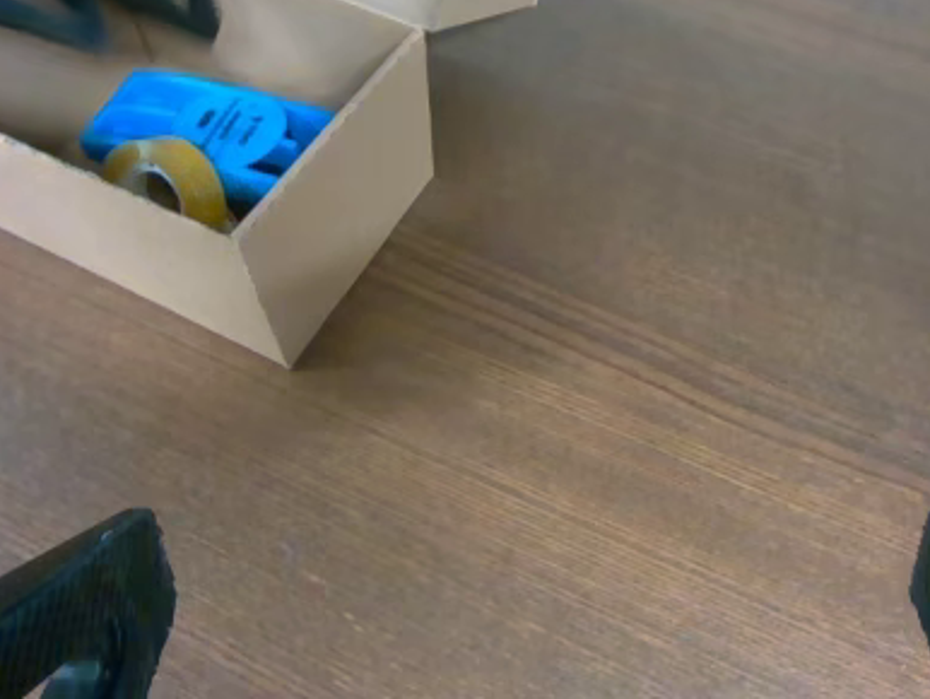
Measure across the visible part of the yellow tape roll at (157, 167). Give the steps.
Real size ≈ 5.5 cm
Opposite edges: (116, 147), (224, 195)
Apparent size = √((224 - 116)² + (195 - 147)²) = 118 px
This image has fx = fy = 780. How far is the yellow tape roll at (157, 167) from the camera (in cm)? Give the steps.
Depth = focal length × real size / apparent size = 780 × 5.5 / 118 = 36.4 cm
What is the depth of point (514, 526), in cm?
32.9
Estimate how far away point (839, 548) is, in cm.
33.4
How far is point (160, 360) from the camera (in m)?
0.360
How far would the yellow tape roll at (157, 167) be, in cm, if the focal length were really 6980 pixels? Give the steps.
Depth = focal length × real size / apparent size = 6980 × 5.5 / 118 = 325.3 cm
